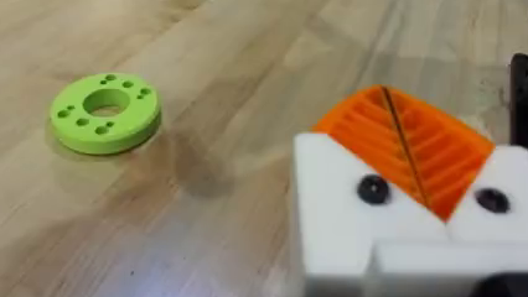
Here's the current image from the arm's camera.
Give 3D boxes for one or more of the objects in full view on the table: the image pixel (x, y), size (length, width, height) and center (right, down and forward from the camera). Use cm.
green ring: [73, 123]; [8.4, 8.4, 2.1]; [-13.4, -2.6, 38.8] cm

